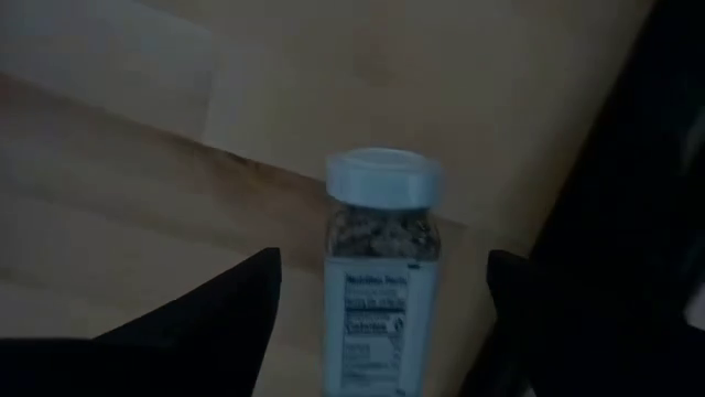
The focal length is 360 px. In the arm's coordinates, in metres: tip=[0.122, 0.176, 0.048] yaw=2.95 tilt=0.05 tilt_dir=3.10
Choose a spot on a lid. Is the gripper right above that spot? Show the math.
Lid: at (382, 178)
Going straight down, the gripper lands at: (372, 194)
Gap right in the image ~ -0.002 m
Gap up in the image ~ 0.023 m
Image right, in the arm's axes = (cos(yaw), sin(yaw)) = (cos(2.95), sin(2.95)) = (-0.982, 0.190)
Image up, in the arm's axes = (-sin(yaw), cos(yaw)) = (-0.190, -0.982)
Move = gap right * image right + gap up * image up = -0.002 * (-0.982, 0.190) + 0.023 * (-0.190, -0.982) = (-0.002, -0.023) m
New position = tip + move = (0.122, 0.176) + (-0.002, -0.023) = (0.120, 0.153) m
Distance to move = sqrt((-0.002)**2 + (-0.023)**2) = 0.023 m
Lined up (within 0.02 m)? 0.023 >= 0.02, so no
